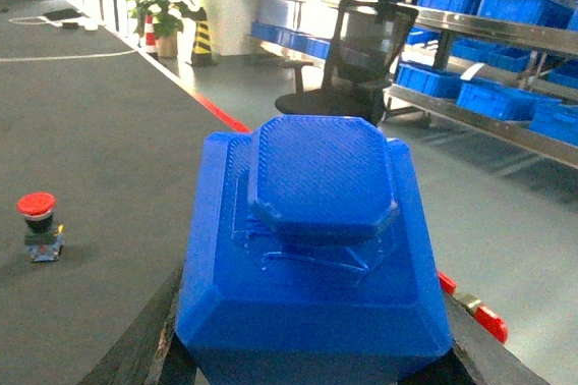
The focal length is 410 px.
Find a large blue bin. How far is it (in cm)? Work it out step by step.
Location: (311, 296)
Endpoints: (187, 253), (434, 263)
Span in pixels = √((434 − 187)² + (263 − 253)²) = 247 px
Actual span ≈ 4.1 cm
Distance from the camera = focal length × actual span ÷ span in pixels = 410 × 4.1 ÷ 247 = 6.8 cm
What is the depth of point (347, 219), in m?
0.060
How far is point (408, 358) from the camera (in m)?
0.068
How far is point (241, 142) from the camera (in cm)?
8.6
